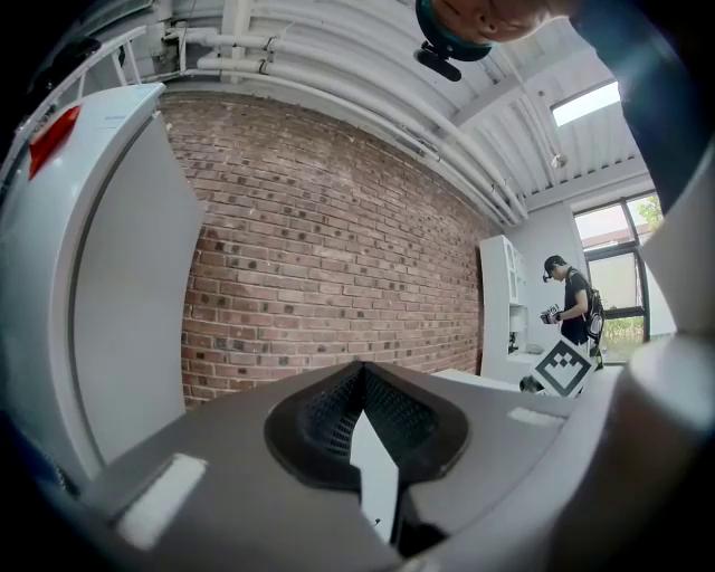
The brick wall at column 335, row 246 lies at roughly 834 mm from the camera.
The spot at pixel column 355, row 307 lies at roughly 844 mm from the camera.
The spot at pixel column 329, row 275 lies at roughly 801 mm from the camera.
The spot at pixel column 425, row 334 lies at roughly 1046 mm from the camera.
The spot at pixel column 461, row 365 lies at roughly 1217 mm from the camera.
